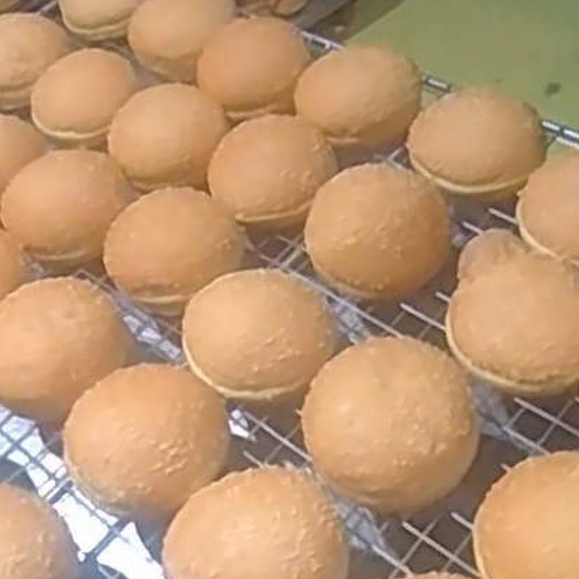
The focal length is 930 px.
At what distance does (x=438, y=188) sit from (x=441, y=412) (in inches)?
7.95

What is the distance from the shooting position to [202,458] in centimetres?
53.0

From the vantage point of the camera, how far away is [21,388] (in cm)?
56.9

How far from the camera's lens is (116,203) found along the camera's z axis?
0.671 metres

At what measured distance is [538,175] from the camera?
625 millimetres

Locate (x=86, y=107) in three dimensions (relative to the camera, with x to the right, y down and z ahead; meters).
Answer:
(-0.171, -0.153, 0.771)

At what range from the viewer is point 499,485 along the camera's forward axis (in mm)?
482

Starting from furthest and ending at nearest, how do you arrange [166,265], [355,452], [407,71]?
[407,71] > [166,265] > [355,452]

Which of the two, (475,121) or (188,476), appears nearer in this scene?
(188,476)

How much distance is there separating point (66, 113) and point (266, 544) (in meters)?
0.450

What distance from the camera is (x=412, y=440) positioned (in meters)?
0.491

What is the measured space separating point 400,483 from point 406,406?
40 mm

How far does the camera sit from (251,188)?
656 mm

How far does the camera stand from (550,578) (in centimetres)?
44.2

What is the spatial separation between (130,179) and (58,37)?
0.230m

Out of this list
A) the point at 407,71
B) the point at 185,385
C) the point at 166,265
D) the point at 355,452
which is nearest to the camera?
the point at 355,452

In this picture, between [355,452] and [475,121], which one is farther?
[475,121]

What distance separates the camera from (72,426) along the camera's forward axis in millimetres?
543

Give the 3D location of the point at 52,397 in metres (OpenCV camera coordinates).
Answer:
(-0.145, 0.066, 0.571)

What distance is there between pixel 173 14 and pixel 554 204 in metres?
0.406

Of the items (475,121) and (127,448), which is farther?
(475,121)

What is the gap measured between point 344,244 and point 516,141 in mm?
140

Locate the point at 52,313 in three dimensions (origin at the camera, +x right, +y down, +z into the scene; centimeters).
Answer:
(-15.1, 1.5, 59.2)
